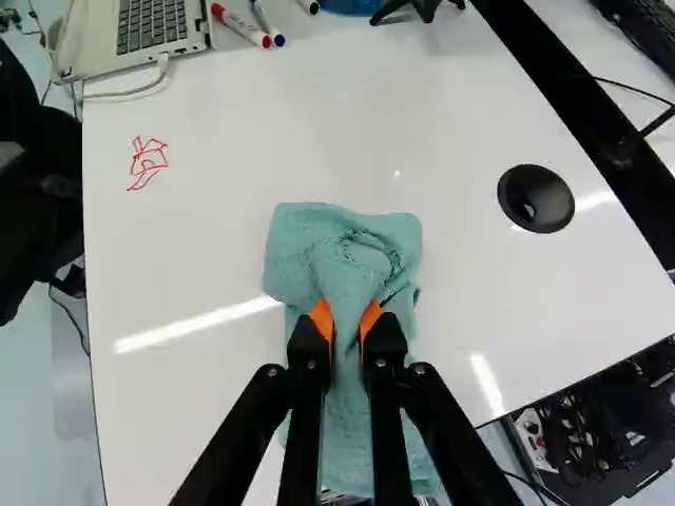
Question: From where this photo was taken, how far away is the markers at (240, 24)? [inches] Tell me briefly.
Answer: The camera is 14.0 inches from the markers at (240, 24).

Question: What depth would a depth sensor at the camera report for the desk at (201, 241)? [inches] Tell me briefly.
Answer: I'd estimate 10.6 inches.

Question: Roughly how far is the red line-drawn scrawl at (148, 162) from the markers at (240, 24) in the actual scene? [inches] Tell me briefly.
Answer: Around 9.7 inches.

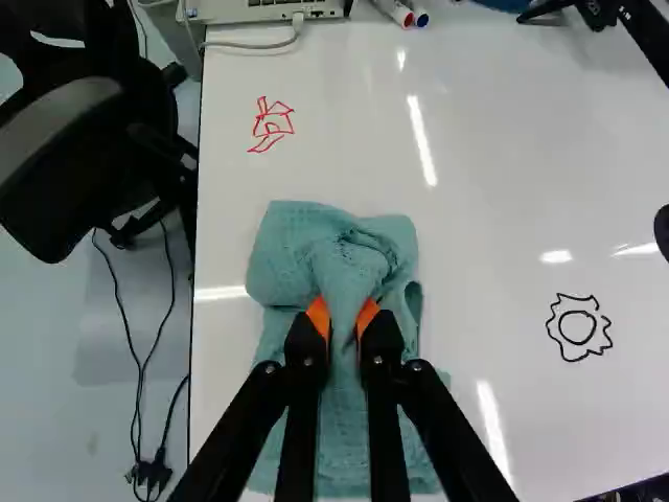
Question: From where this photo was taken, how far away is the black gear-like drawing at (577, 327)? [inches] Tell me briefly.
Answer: The camera is 8.5 inches from the black gear-like drawing at (577, 327).

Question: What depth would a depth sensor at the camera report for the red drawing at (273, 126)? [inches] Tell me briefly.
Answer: I'd estimate 10.8 inches.

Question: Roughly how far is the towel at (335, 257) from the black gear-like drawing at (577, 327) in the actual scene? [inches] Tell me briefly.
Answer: Around 8.8 inches.

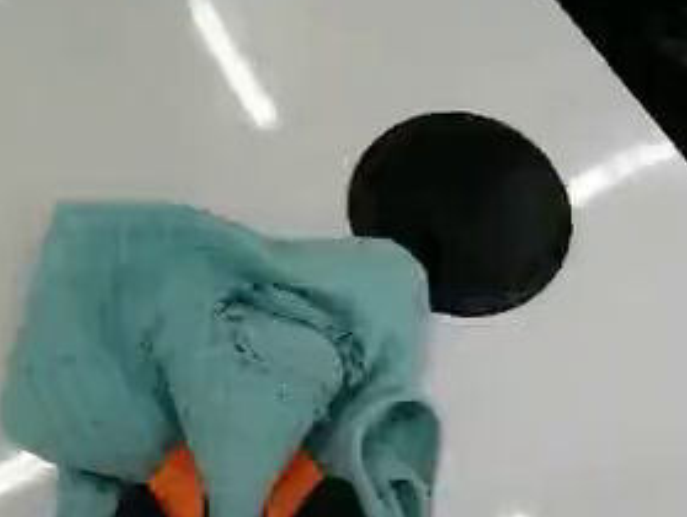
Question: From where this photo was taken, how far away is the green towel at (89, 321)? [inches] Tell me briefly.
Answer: The camera is 7.3 inches from the green towel at (89, 321).

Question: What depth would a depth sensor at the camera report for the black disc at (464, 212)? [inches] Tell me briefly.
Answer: I'd estimate 10.1 inches.

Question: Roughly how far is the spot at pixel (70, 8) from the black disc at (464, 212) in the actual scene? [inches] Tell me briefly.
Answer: Around 7.6 inches.

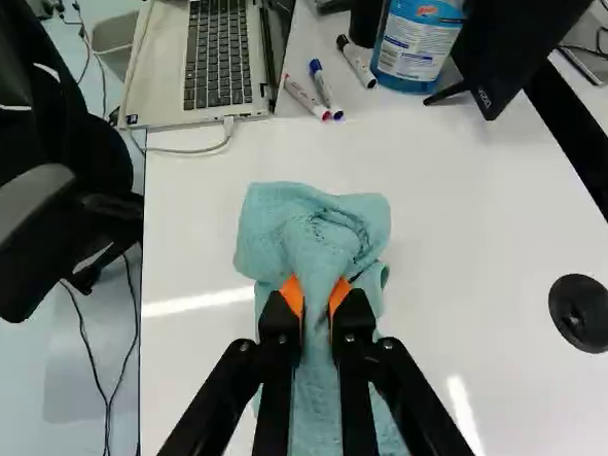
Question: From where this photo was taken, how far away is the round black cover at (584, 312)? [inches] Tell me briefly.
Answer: The camera is 10.0 inches from the round black cover at (584, 312).

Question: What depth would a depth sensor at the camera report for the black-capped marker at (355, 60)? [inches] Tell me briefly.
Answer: I'd estimate 16.0 inches.

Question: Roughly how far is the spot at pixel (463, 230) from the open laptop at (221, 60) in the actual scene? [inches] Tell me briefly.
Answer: Around 17.5 inches.

